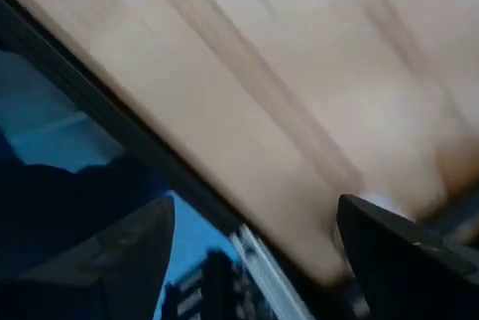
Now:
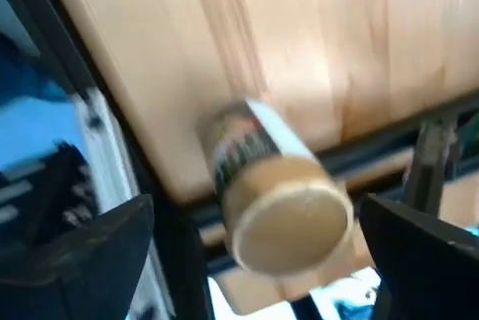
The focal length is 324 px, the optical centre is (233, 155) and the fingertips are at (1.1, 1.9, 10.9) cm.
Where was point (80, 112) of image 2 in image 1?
[237, 246]
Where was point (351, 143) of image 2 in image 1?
[458, 198]
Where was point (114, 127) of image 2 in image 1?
[262, 248]
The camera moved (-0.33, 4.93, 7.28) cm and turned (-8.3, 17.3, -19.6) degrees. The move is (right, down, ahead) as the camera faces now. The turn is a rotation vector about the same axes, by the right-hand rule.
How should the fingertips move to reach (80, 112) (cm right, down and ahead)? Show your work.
Match in image 1: (237, 246)
Lens distortion: small
Corrected for the turn = (237, 246) rotated by (8.3, -17.3, 19.6) degrees = (115, 180)
Parallax in y = 180 - 112 = 68 px
Pixels from centre = 180 - 155 = 25 px
Depth = (focal length * move down - pixels from centre * move ahead) / parallax = (324 * 4.93 - 25 * 7.28) / 68 = (1597.32 - 182) / 68 = 1415.32 / 68 = 20.8 cm
Right of the camera = (x - centre x) * depth / focal length = (80 - 233) * 20.8 / 324 = -9.8 cm
Down from the camera = (y - centre y) * depth / focal length = (112 - 155) * 20.8 / 324 = -2.8 cm
Offset = (right, down, depth) - fingertips = (-9.8, -2.8, 20.8) - (1.1, 1.9, 10.9) = (-10.9, -4.7, 9.9) cm
Between the fingers? no
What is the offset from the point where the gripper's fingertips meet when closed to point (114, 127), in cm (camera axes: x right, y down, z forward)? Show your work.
Match in image 1: (262, 248)
Lens distortion: small
Corrected for the turn = (262, 248) rotated by (8.3, -17.3, 19.6) degrees = (140, 189)
Parallax in y = 189 - 127 = 62 px
Pixels from centre = 189 - 155 = 34 px
Depth = (focal length * move down - pixels from centre * move ahead) / parallax = (324 * 4.93 - 34 * 7.28) / 62 = (1597.32 - 247.52) / 62 = 1349.8 / 62 = 21.8 cm
Right of the camera = (x - centre x) * depth / focal length = (114 - 233) * 21.8 / 324 = -8.0 cm
Down from the camera = (y - centre y) * depth / focal length = (127 - 155) * 21.8 / 324 = -1.9 cm
Offset = (right, down, depth) - fingertips = (-8.0, -1.9, 21.8) - (1.1, 1.9, 10.9) = (-9.1, -3.8, 10.9) cm
Between the fingers? no
